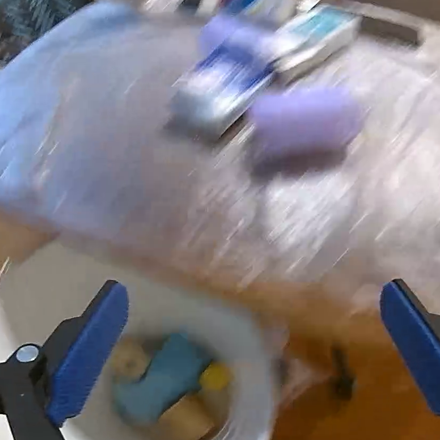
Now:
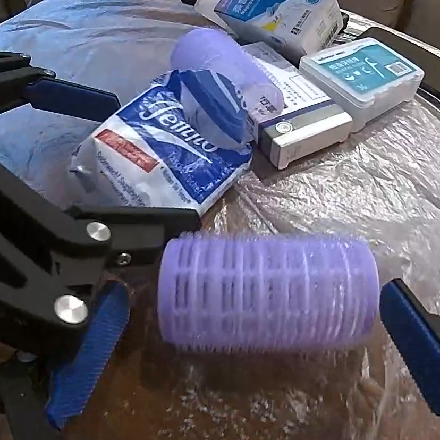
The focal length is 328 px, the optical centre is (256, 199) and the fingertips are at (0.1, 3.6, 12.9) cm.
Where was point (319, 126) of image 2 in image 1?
[296, 61]
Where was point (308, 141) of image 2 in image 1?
[293, 70]
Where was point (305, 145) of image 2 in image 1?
[293, 71]
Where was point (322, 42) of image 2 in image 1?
[291, 14]
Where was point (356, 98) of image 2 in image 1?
[314, 44]
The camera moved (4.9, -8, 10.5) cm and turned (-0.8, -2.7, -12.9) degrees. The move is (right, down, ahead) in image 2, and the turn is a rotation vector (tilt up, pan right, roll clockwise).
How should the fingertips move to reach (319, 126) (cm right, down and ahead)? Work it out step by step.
Same point in image 1: (296, 61)
Lens distortion: too large to triangulate
Depth by eye ≈ 16.5 cm
Right of the camera ≈ 3.3 cm
Down from the camera ≈ -3.8 cm
From the fingertips = (right, down, depth) − fingertips = (3.3, -3.8, 16.5) − (0.1, 3.6, 12.9) = (3.2, -7.4, 3.6) cm
Between the fingers? no
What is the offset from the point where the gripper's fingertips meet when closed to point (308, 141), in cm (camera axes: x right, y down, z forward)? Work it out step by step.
Same point in image 1: (293, 70)
Lens distortion: too large to triangulate
Depth by eye ≈ 16.3 cm
Right of the camera = (x − centre x) × depth ÷ focal length = (308 − 256) × 16.3 ÷ 328 = 2.6 cm
Down from the camera = (y − centre y) × depth ÷ focal length = (141 − 199) × 16.3 ÷ 328 = -2.9 cm
From the fingertips = (right, down, depth) − fingertips = (2.6, -2.9, 16.3) − (0.1, 3.6, 12.9) = (2.5, -6.5, 3.4) cm
Between the fingers? no
